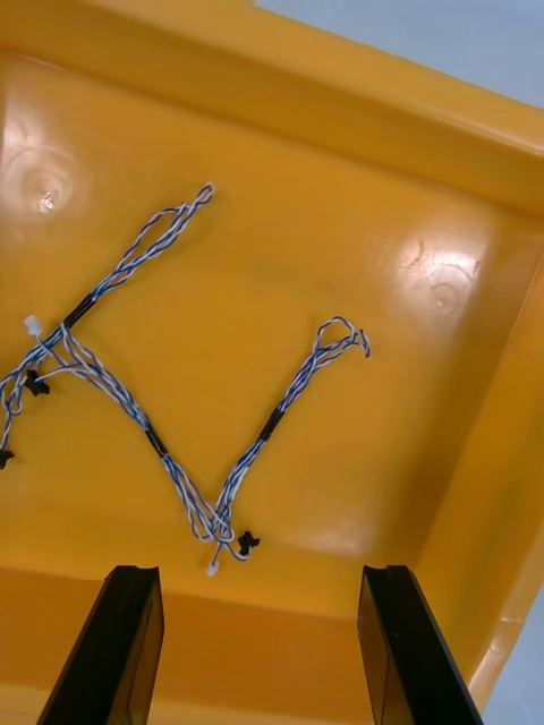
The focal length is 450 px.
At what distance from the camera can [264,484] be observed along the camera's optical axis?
0.850 feet

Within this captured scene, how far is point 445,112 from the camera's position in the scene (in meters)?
0.156

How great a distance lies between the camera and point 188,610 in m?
0.267

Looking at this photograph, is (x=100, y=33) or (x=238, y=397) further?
(x=238, y=397)

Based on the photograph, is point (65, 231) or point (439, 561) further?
point (439, 561)

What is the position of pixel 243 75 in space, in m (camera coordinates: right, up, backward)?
(-0.007, 0.105, -0.162)

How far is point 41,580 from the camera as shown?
0.258 m

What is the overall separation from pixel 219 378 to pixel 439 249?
135 mm

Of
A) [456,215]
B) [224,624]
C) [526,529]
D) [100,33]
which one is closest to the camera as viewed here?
[100,33]

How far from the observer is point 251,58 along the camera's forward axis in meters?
0.149

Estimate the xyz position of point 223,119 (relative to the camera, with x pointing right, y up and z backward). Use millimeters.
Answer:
(-18, 114, -208)

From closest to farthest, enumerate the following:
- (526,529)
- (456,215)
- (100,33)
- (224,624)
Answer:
(100,33)
(526,529)
(456,215)
(224,624)

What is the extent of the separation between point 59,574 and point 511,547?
24.8 centimetres

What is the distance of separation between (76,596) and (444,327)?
0.259 m

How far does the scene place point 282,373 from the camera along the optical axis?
243 mm

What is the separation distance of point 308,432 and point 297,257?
0.096 meters

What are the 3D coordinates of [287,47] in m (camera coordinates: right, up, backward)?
(0.008, 0.104, -0.147)

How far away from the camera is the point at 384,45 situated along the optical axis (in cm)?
21.1

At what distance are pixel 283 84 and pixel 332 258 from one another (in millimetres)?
89

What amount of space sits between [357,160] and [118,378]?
164 mm

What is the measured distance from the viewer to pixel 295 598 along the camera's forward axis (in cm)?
28.2

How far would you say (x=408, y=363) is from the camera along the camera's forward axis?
249 mm

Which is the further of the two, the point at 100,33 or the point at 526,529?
the point at 526,529
